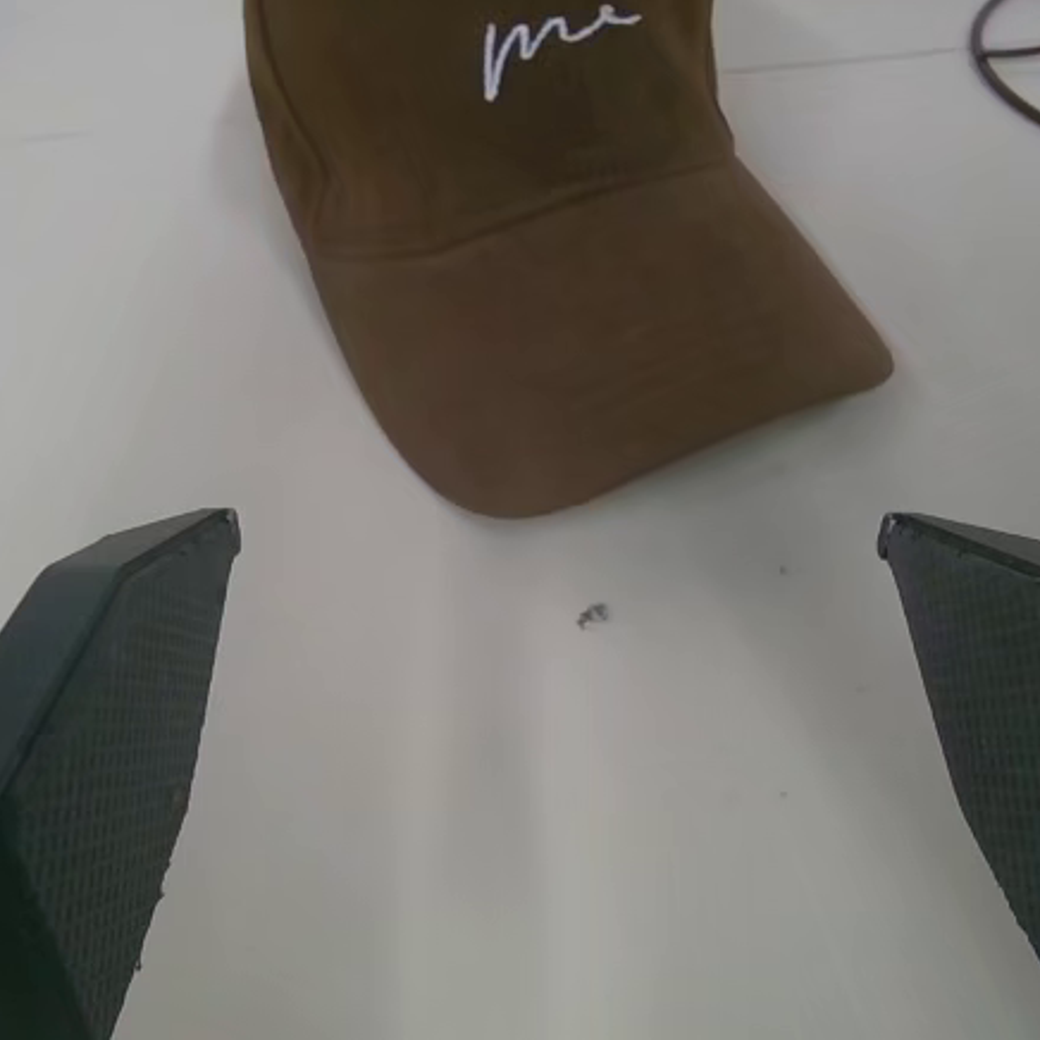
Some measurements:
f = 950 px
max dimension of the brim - 14.8 cm
